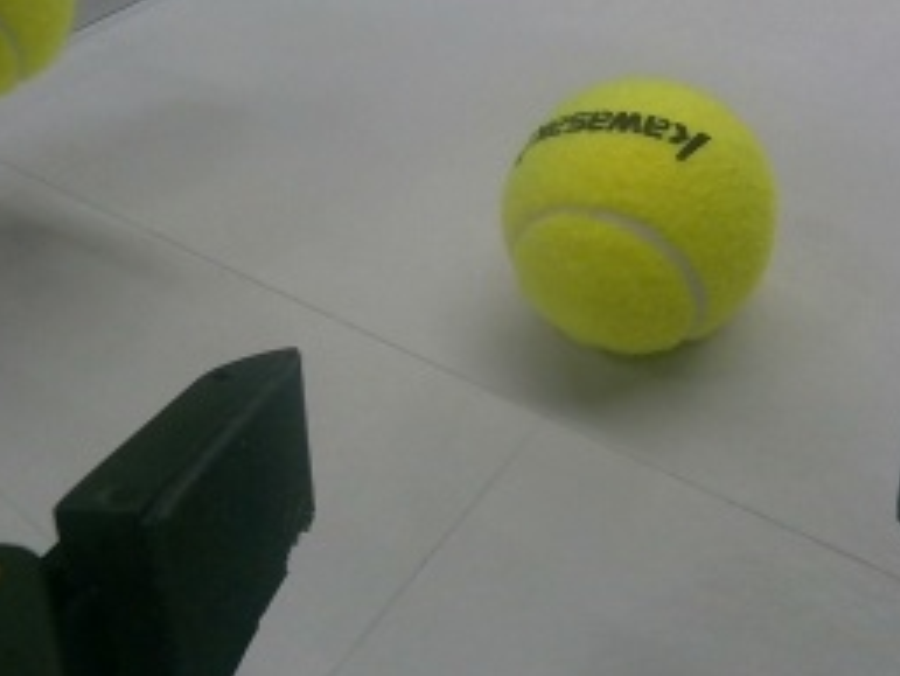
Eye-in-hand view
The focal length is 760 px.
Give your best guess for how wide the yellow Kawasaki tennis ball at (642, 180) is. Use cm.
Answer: The yellow Kawasaki tennis ball at (642, 180): about 6.1 cm.
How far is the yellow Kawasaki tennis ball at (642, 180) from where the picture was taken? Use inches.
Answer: 6.3 in, roughly.
